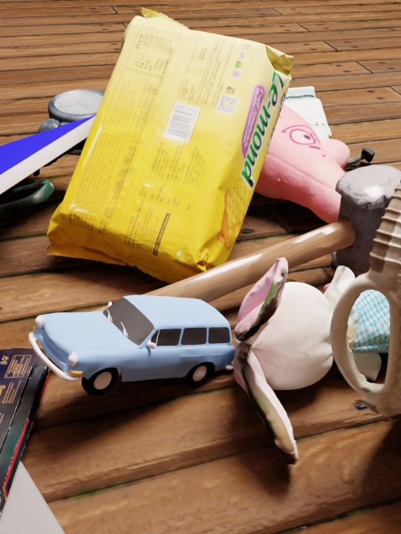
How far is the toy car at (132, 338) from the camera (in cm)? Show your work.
Edges: (34, 351), (231, 331)
Physical size ≈ 13.6 cm
Size in pixels = sqrt((231 - 34)^2 + (351 - 331)^2) = 198 px
Focal length ≈ 680 px
Distance = focal length * physical size / size in pixels = 680 * 13.6 / 198 = 46.7 cm
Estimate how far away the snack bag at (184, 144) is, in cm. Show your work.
Edges: (209, 33), (132, 266)
Physical size ≈ 21.8 cm
Size in pixels = sqrt((209 - 132)^2 + (266 - 33)^2) = 245 px
Distance = focal length * physical size / size in pixels = 680 * 21.8 / 245 = 60.5 cm
